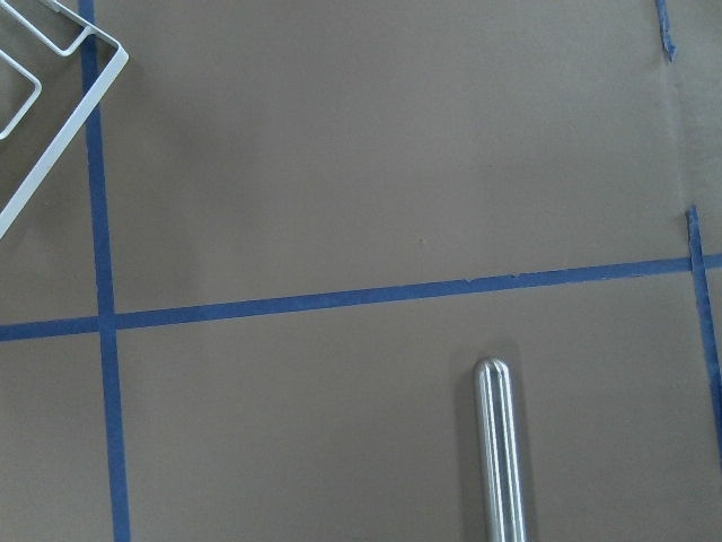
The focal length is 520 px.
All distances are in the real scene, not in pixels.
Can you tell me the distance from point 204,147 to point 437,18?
18.3 cm

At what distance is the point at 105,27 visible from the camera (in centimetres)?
34.3

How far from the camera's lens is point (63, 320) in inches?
12.86

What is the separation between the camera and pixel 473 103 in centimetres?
36.3

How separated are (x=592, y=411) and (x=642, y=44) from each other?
0.264 metres

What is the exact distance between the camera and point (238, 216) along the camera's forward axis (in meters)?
0.342

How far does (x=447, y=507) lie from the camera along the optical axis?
0.340 m

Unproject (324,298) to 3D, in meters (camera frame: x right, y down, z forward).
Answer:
(-0.024, 0.016, 0.343)

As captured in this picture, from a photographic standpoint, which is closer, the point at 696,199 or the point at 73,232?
the point at 73,232

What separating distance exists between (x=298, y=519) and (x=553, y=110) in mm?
323

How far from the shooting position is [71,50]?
332mm

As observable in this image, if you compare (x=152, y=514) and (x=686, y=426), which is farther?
(x=686, y=426)

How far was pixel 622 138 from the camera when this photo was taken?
37.1cm

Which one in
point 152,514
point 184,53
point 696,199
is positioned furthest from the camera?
point 696,199

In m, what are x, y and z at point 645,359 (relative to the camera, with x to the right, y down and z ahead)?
(0.195, 0.059, 0.360)

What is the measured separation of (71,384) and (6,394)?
0.128 feet

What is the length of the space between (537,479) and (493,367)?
0.079 m

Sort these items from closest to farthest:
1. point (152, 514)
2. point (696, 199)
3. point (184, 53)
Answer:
point (152, 514) → point (184, 53) → point (696, 199)

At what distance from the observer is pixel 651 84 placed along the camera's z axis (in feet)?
1.235

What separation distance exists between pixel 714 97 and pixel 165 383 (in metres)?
0.432

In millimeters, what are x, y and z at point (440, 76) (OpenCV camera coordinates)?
(54, -136, 362)

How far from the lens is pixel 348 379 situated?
13.39 inches
